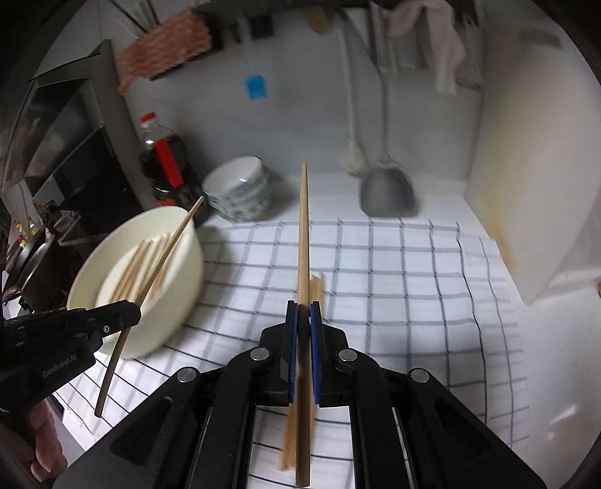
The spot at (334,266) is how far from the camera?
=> 319 millimetres.
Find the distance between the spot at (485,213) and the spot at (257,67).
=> 475 millimetres.
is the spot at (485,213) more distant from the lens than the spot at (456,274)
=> Yes.
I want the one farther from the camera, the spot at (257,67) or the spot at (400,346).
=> The spot at (257,67).
